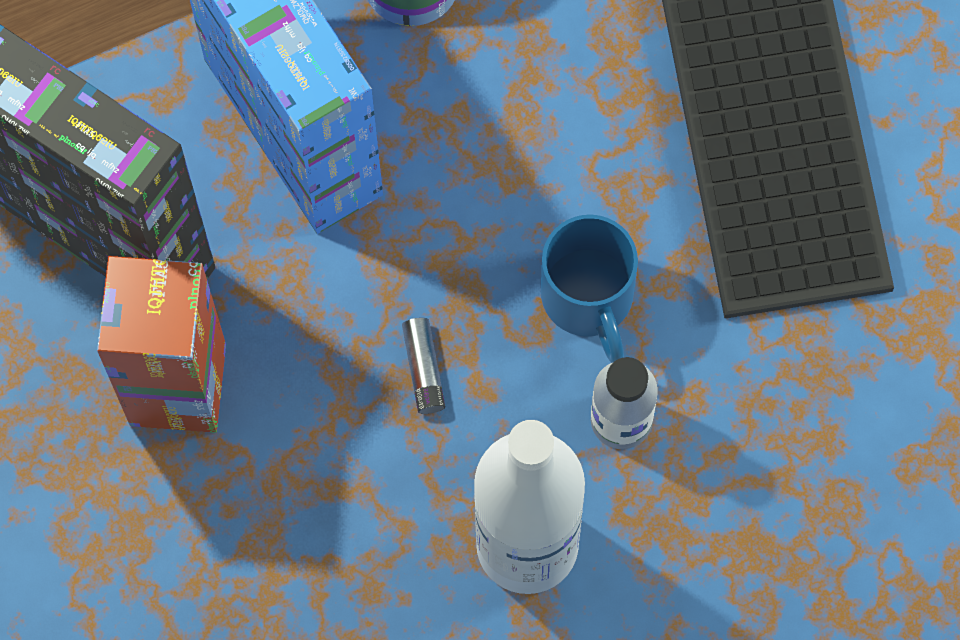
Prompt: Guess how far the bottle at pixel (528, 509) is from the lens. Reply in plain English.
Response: 2.15 m, roughly.

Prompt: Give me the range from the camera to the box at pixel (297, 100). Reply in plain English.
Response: Close to 2.22 m.

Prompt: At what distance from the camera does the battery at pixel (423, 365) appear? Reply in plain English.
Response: About 2.39 m.

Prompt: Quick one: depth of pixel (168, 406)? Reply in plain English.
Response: About 2.33 m from the camera.

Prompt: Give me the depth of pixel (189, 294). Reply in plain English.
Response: That's 2.21 m.

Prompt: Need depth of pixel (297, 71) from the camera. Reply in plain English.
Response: It's about 2.23 m away.

